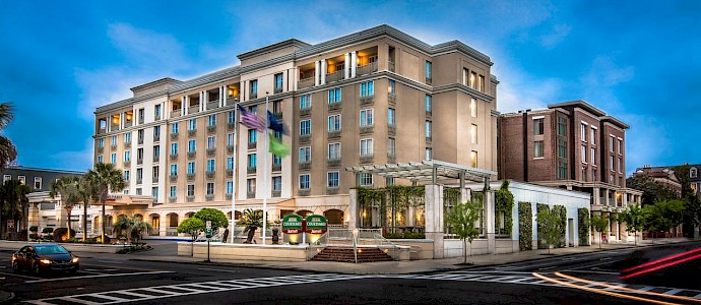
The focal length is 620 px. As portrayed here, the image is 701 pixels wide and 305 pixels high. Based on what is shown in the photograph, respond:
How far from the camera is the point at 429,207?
1656 inches

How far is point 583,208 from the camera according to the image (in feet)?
218

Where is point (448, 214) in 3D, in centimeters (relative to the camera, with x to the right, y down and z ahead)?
(637, 400, 4059)

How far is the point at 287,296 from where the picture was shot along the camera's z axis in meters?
19.4

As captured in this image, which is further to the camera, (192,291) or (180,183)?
(180,183)

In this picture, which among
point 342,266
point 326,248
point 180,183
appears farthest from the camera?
point 180,183

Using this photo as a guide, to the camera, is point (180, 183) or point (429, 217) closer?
point (429, 217)

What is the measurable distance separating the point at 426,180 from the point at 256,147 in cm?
2262

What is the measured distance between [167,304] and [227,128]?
5708 cm

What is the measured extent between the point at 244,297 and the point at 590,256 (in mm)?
34675

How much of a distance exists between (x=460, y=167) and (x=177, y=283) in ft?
82.0

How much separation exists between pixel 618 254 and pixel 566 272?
2289cm

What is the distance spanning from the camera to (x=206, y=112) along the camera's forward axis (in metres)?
76.1

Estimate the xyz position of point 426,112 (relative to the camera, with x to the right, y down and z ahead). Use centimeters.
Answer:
(795, -421, 6556)

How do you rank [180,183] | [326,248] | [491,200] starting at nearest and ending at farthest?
[326,248], [491,200], [180,183]

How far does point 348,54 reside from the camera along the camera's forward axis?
62.5 m

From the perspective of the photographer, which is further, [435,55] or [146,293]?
[435,55]

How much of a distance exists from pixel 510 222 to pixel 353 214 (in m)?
12.8

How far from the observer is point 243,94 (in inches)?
2820

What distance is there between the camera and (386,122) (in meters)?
59.7

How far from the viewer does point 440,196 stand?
140 ft

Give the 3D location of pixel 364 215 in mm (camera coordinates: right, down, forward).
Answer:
(1083, 4932, 49281)

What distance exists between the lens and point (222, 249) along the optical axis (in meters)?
42.2
